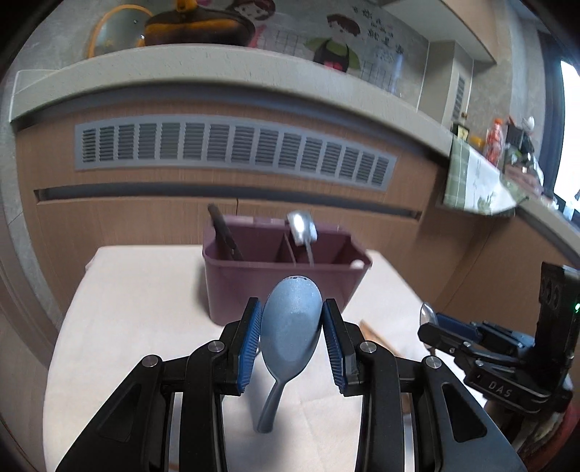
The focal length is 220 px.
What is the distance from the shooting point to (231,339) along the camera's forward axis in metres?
0.085

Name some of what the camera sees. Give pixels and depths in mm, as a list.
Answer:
- grey vent [232,153]: 306 mm
- white table [145,309]: 236 mm
- dark utensil [225,232]: 246 mm
- blue spoon [290,327]: 105 mm
- silver utensil [303,227]: 280 mm
- purple divided utensil caddy [246,281]: 213 mm

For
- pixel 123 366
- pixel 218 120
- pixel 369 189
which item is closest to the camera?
pixel 123 366

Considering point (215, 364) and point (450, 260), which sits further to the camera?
point (450, 260)

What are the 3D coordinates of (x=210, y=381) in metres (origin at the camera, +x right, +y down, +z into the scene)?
(-0.026, 0.044, 0.059)

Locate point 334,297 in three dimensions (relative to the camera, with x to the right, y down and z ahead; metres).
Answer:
(0.052, 0.062, 0.259)

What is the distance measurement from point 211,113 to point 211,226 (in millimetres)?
170

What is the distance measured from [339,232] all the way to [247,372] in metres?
0.247

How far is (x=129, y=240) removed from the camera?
1.056 feet

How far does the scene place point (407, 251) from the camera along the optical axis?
54.9 cm

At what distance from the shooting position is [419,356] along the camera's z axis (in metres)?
0.258

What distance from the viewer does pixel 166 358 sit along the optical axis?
19.3 centimetres

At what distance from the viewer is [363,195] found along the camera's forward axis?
16.33 inches

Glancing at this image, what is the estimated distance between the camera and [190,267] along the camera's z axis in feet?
1.068

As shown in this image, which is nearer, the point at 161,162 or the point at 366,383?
the point at 366,383

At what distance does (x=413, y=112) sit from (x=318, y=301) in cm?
40.3

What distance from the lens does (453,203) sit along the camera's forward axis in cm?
41.8

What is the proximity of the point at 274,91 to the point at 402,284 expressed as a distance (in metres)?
0.418
